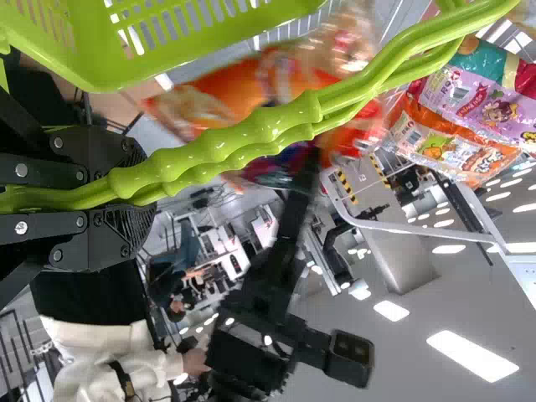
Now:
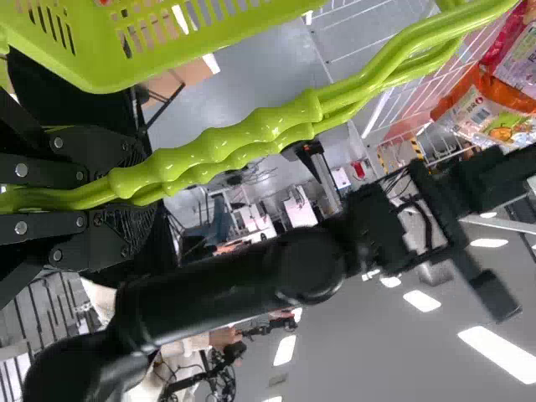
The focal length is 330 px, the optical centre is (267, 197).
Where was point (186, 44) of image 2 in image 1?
moved
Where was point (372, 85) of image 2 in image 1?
moved
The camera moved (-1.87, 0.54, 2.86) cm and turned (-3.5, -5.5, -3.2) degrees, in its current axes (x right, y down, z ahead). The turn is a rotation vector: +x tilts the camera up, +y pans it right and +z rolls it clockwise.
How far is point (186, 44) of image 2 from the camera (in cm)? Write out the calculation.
In image 1: it moved, so can't triangulate
Estimated depth ~ 29.9 cm
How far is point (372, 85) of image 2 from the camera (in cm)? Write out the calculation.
In image 1: it moved, so can't triangulate
Estimated depth ~ 14.0 cm
